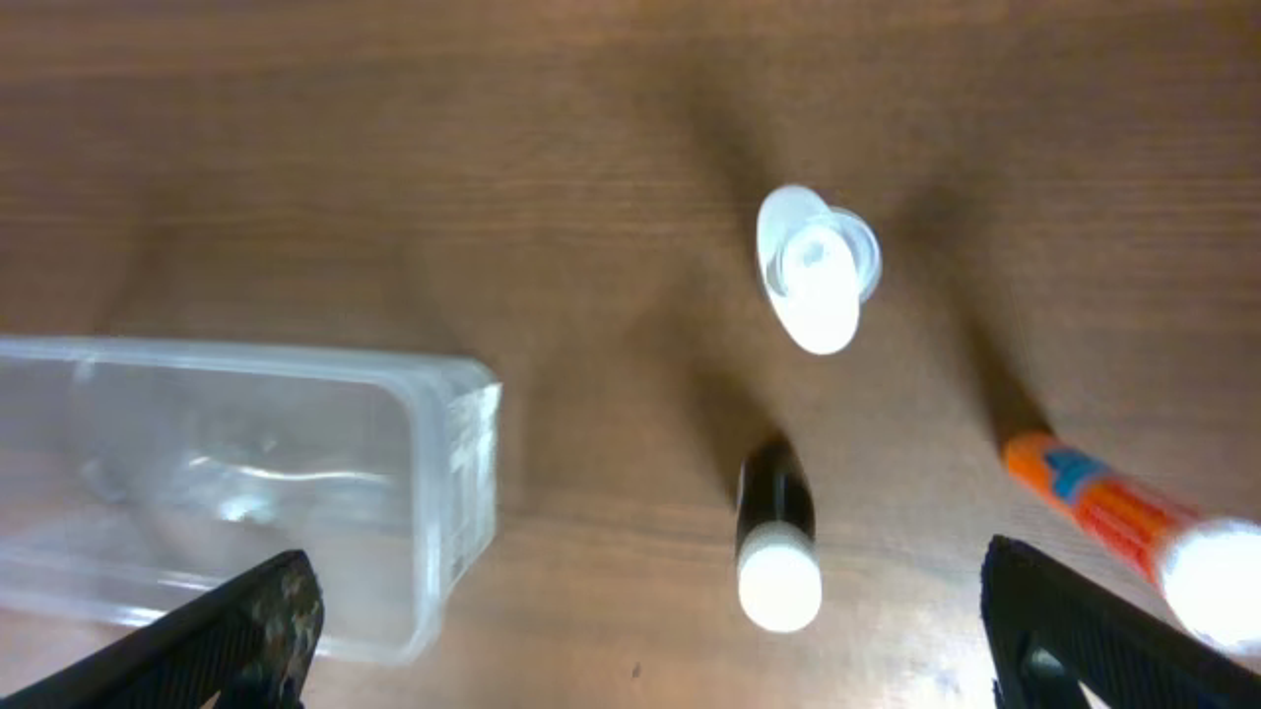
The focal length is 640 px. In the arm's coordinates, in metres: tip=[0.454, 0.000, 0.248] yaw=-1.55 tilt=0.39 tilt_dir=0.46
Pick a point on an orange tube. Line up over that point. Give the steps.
Orange tube: pixel (1124, 513)
Spot straight below the gripper: (708, 381)
Error right in the image ≈ 0.151 m
Error up in the image ≈ -0.032 m
Image right, in the arm's axes = (cos(yaw), sin(yaw)) = (cos(-1.55), sin(-1.55)) = (0.021, -1.000)
Image up, in the arm's axes = (-sin(yaw), cos(yaw)) = (1.000, 0.021)
Move = error right × image right + error up × image up = 0.151 × (0.021, -1.000) + (-0.032) × (1.000, 0.021) = (-0.029, -0.152) m
Goal = tip + move = (0.454, 0.000) + (-0.029, -0.152) = (0.425, -0.152) m
Length of the move = √((-0.029)² + (-0.152)²) = 0.155 m
Already lined up (within 0.02 m)? 0.155 ≥ 0.02, so no
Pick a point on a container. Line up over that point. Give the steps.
Container: pixel (203, 455)
Spot straight below the gripper: (708, 381)
Error right in the image ≈ -0.322 m
Error up in the image ≈ -0.058 m
Image right, in the arm's axes = (cos(yaw), sin(yaw)) = (cos(-1.55), sin(-1.55)) = (0.021, -1.000)
Image up, in the arm's axes = (-sin(yaw), cos(yaw)) = (1.000, 0.021)
Move = error right × image right + error up × image up = -0.322 × (0.021, -1.000) + (-0.058) × (1.000, 0.021) = (-0.065, 0.321) m
Goal = tip + move = (0.454, 0.000) + (-0.065, 0.321) = (0.389, 0.321) m
Length of the move = √((-0.065)² + 0.321²) = 0.328 m
Already lined up (within 0.02 m)? 0.328 ≥ 0.02, so no
